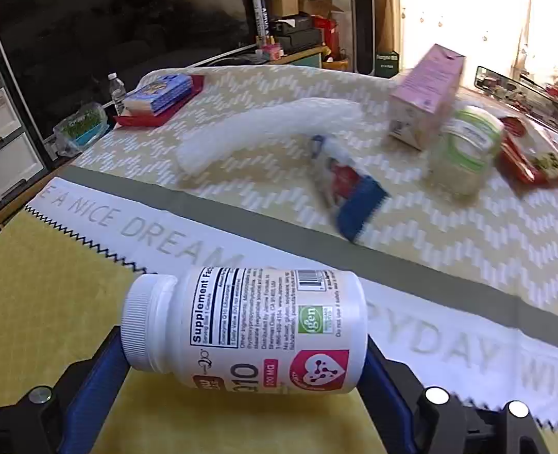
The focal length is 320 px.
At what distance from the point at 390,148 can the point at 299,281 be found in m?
0.204

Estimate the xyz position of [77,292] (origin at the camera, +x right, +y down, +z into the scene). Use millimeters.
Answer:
(-133, 43, 177)

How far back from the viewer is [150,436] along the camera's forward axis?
116 mm

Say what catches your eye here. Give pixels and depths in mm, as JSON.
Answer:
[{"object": "white supplement bottle", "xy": [246, 329], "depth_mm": 94}]

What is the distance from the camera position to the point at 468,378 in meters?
0.127

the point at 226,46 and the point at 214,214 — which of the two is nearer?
the point at 214,214

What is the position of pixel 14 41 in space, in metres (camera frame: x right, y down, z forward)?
(-1.041, -0.810, 0.792)

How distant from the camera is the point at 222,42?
1659 millimetres

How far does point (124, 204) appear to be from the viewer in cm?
23.8

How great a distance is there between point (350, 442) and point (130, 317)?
10.6cm

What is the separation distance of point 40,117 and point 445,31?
279.1cm

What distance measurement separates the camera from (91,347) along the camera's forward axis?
14.9cm

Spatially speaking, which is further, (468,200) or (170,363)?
(468,200)

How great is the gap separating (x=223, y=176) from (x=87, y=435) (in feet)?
0.701

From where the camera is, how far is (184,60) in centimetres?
153.7

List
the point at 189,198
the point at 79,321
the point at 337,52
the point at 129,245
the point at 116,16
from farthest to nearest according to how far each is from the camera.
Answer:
1. the point at 337,52
2. the point at 116,16
3. the point at 189,198
4. the point at 129,245
5. the point at 79,321

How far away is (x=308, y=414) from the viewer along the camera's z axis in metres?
0.124

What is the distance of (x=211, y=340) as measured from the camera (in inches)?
3.64
